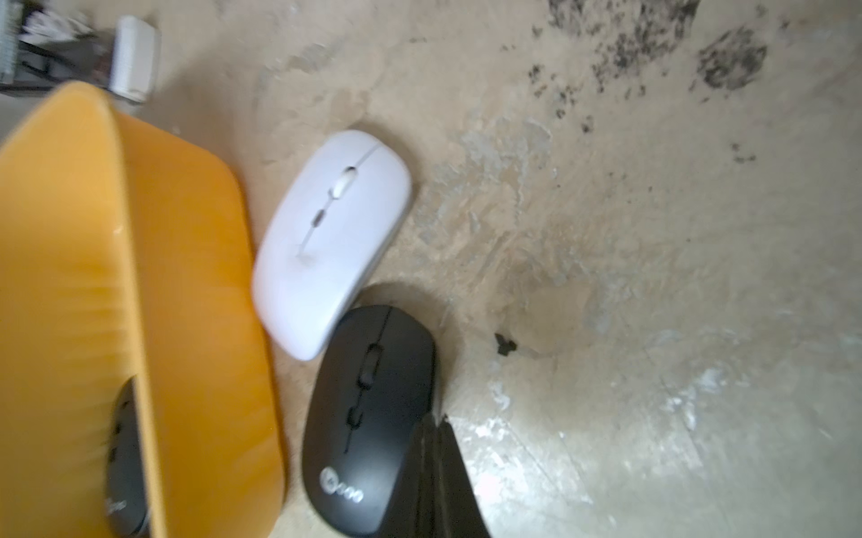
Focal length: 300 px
I want the one farther from the camera, the yellow bin or the matte white mouse at (x=336, y=221). Answer: The yellow bin, I'd say.
What distance is the black mouse at (x=372, y=398) from the camera at? Answer: The depth is 125 mm.
Judging from the image, how far is the yellow bin at (x=100, y=230) from the matte white mouse at (x=336, y=221)? Answer: Straight line: 215 mm.
how long is the matte white mouse at (x=336, y=221) actually, not in the image Answer: Somewhere around 105 mm.
